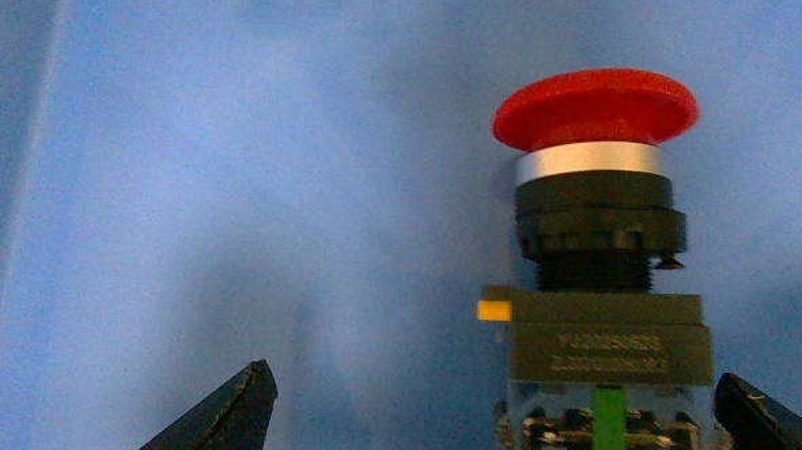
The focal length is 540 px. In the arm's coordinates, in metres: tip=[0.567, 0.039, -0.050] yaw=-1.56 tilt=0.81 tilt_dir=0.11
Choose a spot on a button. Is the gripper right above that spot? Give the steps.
Button: pixel (605, 329)
Spot straight below the gripper: (481, 374)
Gap right in the picture: about 0.020 m
Gap up in the picture: about 0.006 m
Picture right, in the arm's axes = (cos(yaw), sin(yaw)) = (cos(-1.56), sin(-1.56)) = (0.011, -1.000)
Picture up, in the arm's axes = (-sin(yaw), cos(yaw)) = (1.000, 0.011)
Move = gap right * picture right + gap up * picture up = 0.020 * (0.011, -1.000) + 0.006 * (1.000, 0.011) = (0.006, -0.020) m
New position = tip + move = (0.567, 0.039) + (0.006, -0.020) = (0.573, 0.019) m
Length of the move = sqrt(0.006^2 + (-0.020)^2) = 0.021 m
Lined up (within 0.02 m)? 0.021 >= 0.02, so no
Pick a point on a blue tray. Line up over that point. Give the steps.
Blue tray: pixel (246, 192)
Spot straight below the gripper: (481, 374)
Gap right in the picture: about -0.058 m
Gap up in the picture: about 0.044 m
Picture right, in the arm's axes = (cos(yaw), sin(yaw)) = (cos(-1.56), sin(-1.56)) = (0.011, -1.000)
Picture up, in the arm's axes = (-sin(yaw), cos(yaw)) = (1.000, 0.011)
Move = gap right * picture right + gap up * picture up = -0.058 * (0.011, -1.000) + 0.044 * (1.000, 0.011) = (0.043, 0.058) m
New position = tip + move = (0.567, 0.039) + (0.043, 0.058) = (0.610, 0.097) m
Length of the move = sqrt(0.043^2 + 0.058^2) = 0.072 m
Lined up to begin with (within 0.02 m)? 0.072 >= 0.02, so no
